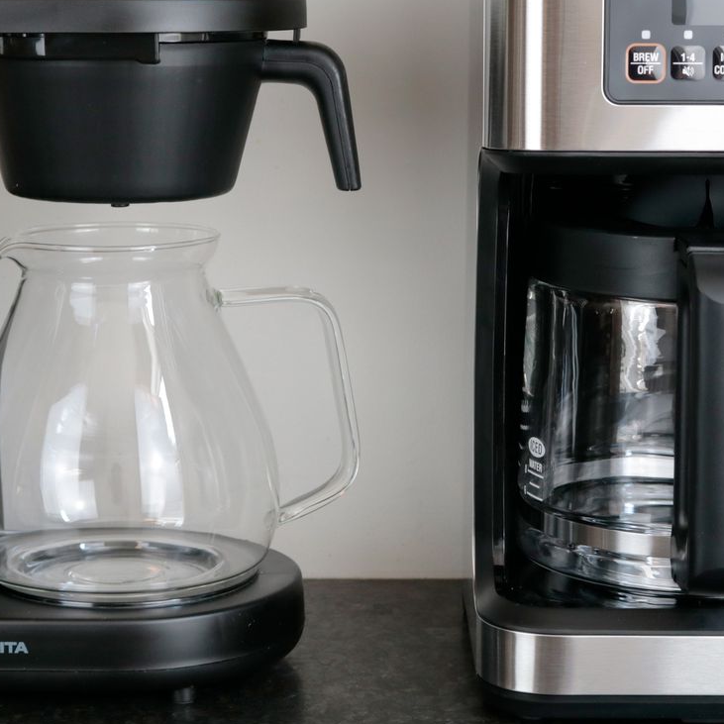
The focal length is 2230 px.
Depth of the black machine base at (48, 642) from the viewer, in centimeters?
99.5 cm
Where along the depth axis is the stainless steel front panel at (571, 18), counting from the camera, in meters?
0.928 m
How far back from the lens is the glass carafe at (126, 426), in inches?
40.1 in
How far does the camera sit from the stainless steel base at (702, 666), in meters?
0.967 m
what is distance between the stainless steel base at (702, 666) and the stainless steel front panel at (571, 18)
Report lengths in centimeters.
28.6 cm
